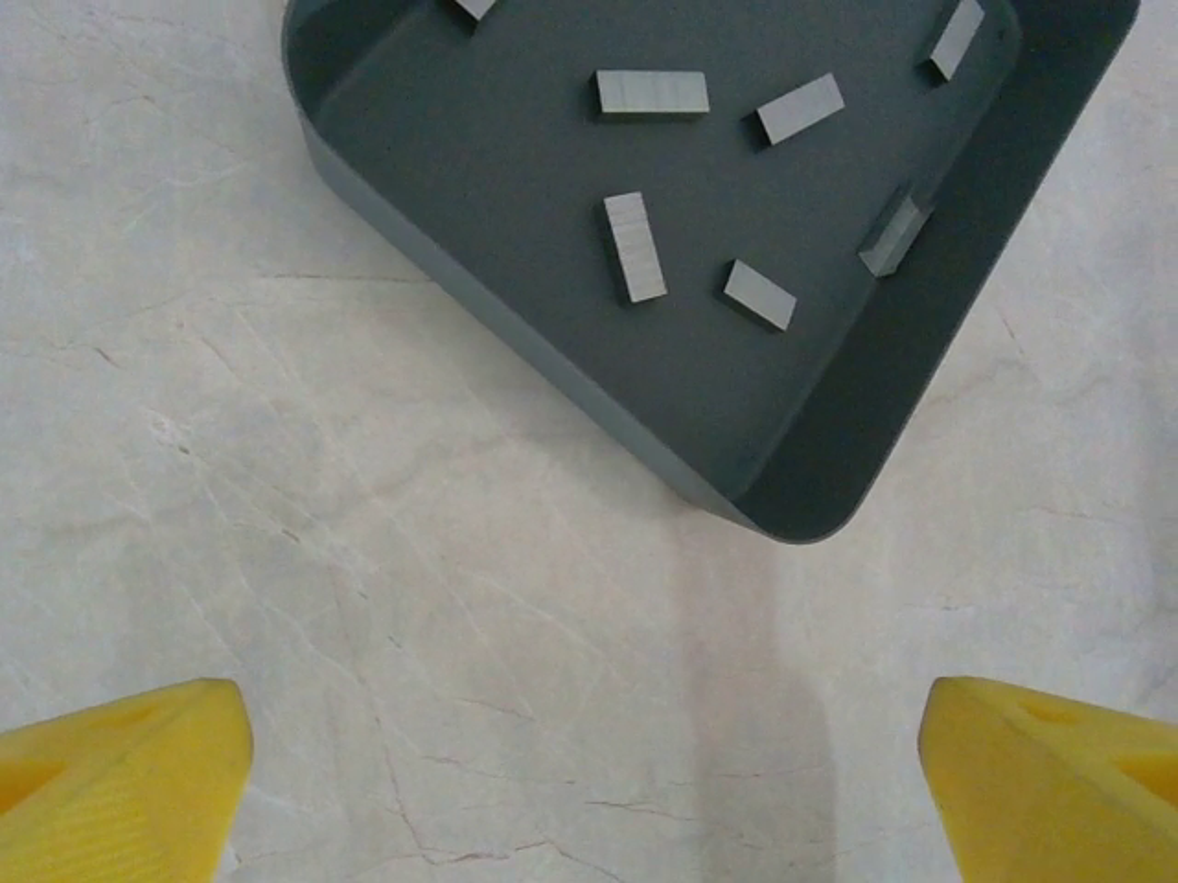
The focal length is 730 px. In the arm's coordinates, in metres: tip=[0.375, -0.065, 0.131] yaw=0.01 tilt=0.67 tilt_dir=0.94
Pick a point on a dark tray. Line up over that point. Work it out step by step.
Dark tray: at (794, 488)
Spot straight below the gripper: (404, 601)
Offset right in the image ≈ 0.114 m
Offset up in the image ≈ 0.030 m
Image right, in the arm's axes = (cos(yaw), sin(yaw)) = (cos(0.01), sin(0.01)) = (1.000, 0.010)
Image up, in the arm's axes = (-sin(yaw), cos(yaw)) = (-0.010, 1.000)
Move = offset right × image right + offset up × image up = 0.114 × (1.000, 0.010) + 0.030 × (-0.010, 1.000) = (0.114, 0.031) m
New position = tip + move = (0.375, -0.065) + (0.114, 0.031) = (0.489, -0.034) m
Length of the move = √(0.114² + 0.031²) = 0.118 m
Already lined up (within 0.02 m)? 0.118 ≥ 0.02, so no
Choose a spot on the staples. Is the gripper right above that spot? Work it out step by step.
Staples: at (652, 94)
Spot straight below the gripper: (404, 601)
Offset right in the image ≈ 0.067 m
Offset up in the image ≈ 0.146 m
Image right, in the arm's axes = (cos(yaw), sin(yaw)) = (cos(0.01), sin(0.01)) = (1.000, 0.010)
Image up, in the arm's axes = (-sin(yaw), cos(yaw)) = (-0.010, 1.000)
Move = offset right × image right + offset up × image up = 0.067 × (1.000, 0.010) + 0.146 × (-0.010, 1.000) = (0.066, 0.147) m
New position = tip + move = (0.375, -0.065) + (0.066, 0.147) = (0.441, 0.082) m
Length of the move = √(0.066² + 0.147²) = 0.161 m
Lined up (within 0.02 m)? 0.161 ≥ 0.02, so no
